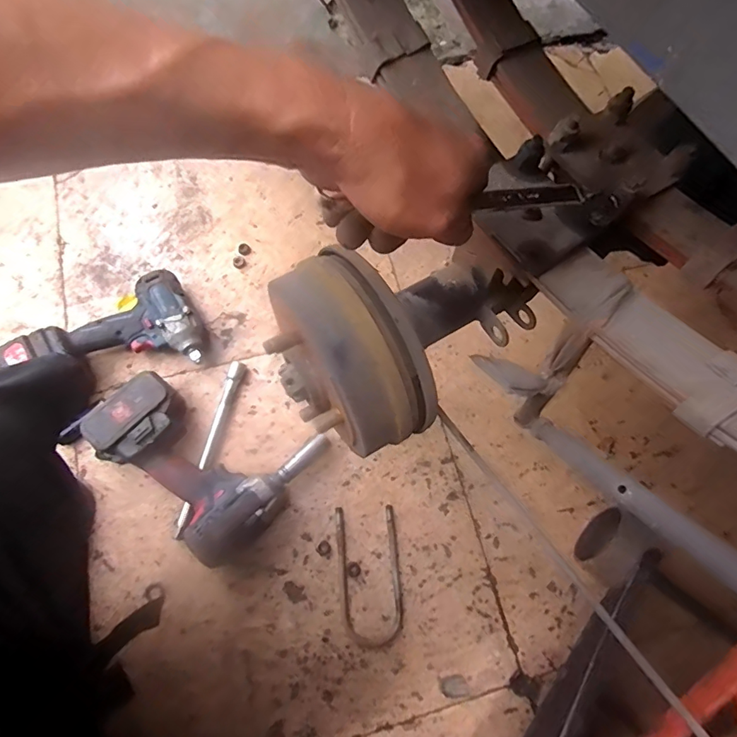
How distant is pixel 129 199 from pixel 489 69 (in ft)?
2.020

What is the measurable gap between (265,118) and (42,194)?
76.8 cm

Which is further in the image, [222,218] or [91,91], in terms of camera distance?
[222,218]

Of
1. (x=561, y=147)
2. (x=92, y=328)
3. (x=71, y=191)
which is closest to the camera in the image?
(x=561, y=147)

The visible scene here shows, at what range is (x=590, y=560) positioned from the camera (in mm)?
573

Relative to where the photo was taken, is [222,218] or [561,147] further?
[222,218]

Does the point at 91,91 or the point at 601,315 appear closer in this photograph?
the point at 91,91

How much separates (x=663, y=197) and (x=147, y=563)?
668 millimetres

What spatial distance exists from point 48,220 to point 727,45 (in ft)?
2.840

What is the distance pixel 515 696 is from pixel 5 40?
0.718m

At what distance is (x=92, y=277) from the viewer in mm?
732

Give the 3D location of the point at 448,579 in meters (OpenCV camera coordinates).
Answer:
(0.102, 0.270, 0.617)

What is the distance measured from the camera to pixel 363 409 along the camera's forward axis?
13.56 inches

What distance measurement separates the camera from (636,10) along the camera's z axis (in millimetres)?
207

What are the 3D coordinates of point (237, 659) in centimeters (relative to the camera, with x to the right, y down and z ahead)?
(-15.6, 34.6, 57.3)

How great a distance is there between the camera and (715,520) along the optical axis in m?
0.648

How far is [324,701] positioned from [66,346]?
551 mm

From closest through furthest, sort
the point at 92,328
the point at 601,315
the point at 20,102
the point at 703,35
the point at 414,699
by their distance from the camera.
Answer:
the point at 20,102 < the point at 703,35 < the point at 601,315 < the point at 414,699 < the point at 92,328

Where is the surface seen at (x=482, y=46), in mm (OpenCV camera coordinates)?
(92, -261, 390)

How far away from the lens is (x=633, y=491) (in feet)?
1.350

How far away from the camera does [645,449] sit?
680mm

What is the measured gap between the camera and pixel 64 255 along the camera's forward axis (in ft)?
2.422

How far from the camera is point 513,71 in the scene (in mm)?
397
